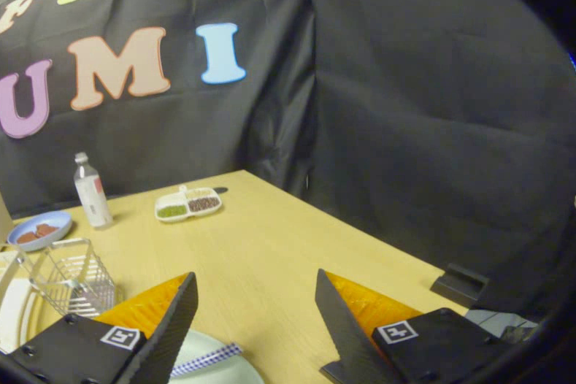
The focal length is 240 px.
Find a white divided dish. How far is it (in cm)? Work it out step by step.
Position in the image: (177, 199)
Edge pixels: (154, 209), (218, 194)
Span in the image = √((218 - 154)² + (209 - 194)²) = 66 px
Physical span ≈ 15.8 cm
Distance = focal length × physical span / span in the image = 240 × 15.8 / 66 = 57.5 cm
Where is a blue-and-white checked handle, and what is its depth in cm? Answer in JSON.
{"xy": [228, 351], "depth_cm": 17.3}
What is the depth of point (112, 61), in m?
0.622
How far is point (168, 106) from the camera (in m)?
0.776
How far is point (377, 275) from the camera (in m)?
0.281
